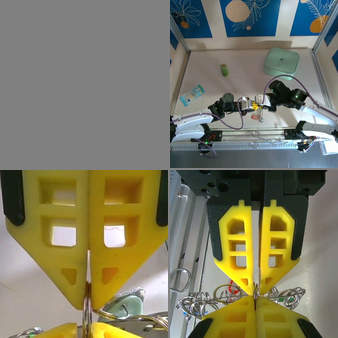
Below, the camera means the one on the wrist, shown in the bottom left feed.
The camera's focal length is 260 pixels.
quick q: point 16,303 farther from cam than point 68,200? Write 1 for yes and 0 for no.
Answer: 1
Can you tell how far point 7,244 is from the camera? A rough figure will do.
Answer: 45 centimetres
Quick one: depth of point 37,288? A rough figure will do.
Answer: 36 centimetres
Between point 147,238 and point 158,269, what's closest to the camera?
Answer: Point 147,238
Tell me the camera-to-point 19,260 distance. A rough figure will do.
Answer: 41 centimetres
